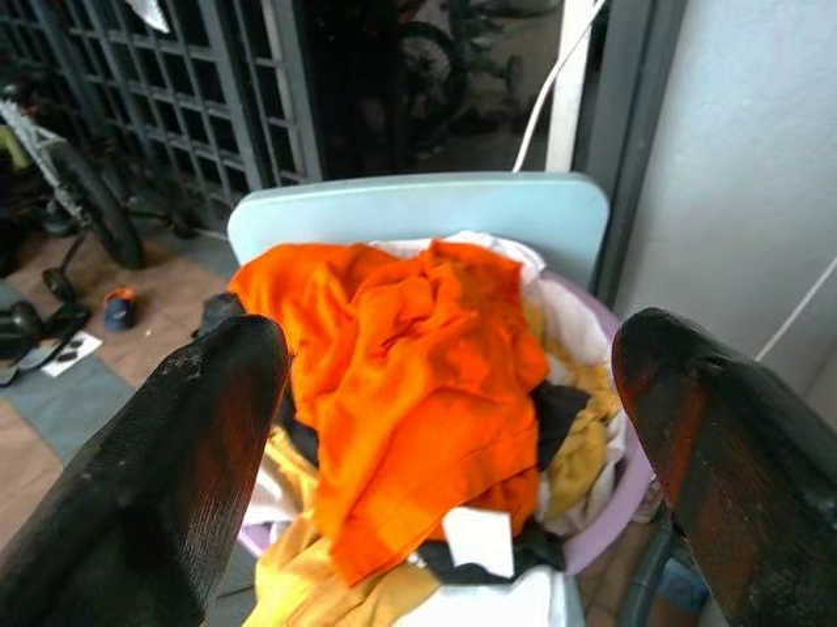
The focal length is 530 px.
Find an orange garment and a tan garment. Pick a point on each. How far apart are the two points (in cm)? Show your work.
Orange garment: pixel (420, 362), depth: about 29.5 cm
Tan garment: pixel (301, 591), depth: about 27.1 cm
Gap in the image plane: about 13.0 cm
Depth gap = 29.5 - 27.1 = 2.4 cm
Distance = sqrt(gap in the image plane^2 + depth gap^2) = sqrt(13.0^2 + 2.4^2) = 13.2 cm
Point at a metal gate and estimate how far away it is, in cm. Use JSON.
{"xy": [202, 98], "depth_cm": 137.3}
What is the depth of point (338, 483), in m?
0.282
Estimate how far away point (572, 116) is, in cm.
95.3
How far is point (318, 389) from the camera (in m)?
0.315
